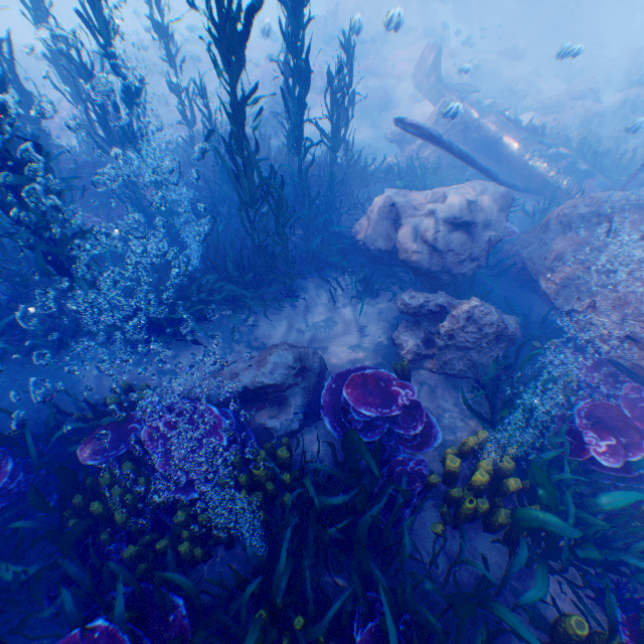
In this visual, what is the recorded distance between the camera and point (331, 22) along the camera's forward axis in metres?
24.5

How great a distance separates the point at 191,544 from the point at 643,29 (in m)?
52.5

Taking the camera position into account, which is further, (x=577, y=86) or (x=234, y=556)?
(x=577, y=86)

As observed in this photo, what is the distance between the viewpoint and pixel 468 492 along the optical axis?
3945mm

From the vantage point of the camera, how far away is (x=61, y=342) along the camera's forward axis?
599 centimetres

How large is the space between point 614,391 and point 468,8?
36.0 metres

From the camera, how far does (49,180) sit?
5.90 metres

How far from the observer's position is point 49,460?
4.80 meters

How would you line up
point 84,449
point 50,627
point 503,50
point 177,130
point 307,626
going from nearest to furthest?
point 307,626 → point 50,627 → point 84,449 → point 177,130 → point 503,50

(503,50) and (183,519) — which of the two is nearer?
(183,519)

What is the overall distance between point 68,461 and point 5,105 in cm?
456

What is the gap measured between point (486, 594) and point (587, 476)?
83.4 inches

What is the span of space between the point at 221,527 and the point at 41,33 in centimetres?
1111

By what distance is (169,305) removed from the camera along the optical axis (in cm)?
681

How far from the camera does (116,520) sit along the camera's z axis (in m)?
4.04

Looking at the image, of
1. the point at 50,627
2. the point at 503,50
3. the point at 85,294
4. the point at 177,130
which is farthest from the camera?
the point at 503,50

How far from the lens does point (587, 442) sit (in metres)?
4.19

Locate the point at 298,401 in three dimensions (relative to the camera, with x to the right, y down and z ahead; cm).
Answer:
(-41, 137, 552)

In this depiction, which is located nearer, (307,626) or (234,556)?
(307,626)

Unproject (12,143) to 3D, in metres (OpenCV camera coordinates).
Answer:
(-5.13, -2.96, 5.34)

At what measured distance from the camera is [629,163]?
11805mm

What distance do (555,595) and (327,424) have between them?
3.27 metres

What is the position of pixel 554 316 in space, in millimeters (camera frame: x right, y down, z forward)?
(5177, -123, 7156)
